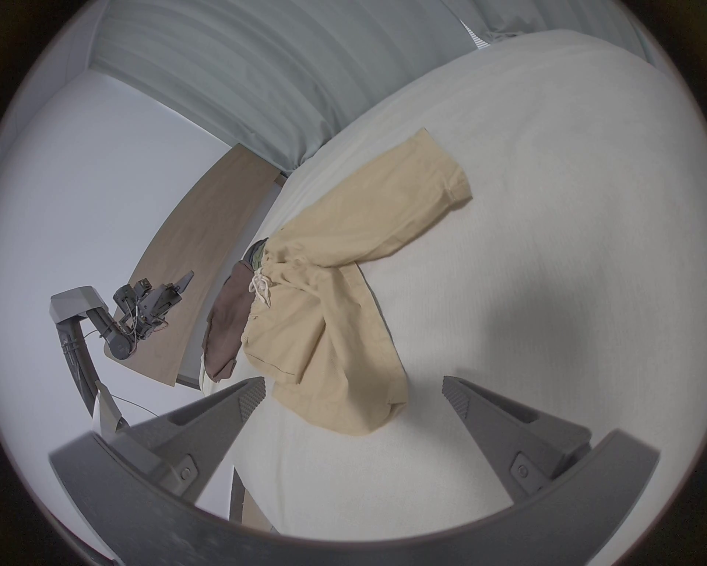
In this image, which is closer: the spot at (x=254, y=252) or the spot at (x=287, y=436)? The spot at (x=287, y=436).
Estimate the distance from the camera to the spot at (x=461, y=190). 6 inches.
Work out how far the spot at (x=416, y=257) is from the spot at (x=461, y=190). 3 inches.
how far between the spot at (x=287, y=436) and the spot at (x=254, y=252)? 21 inches.
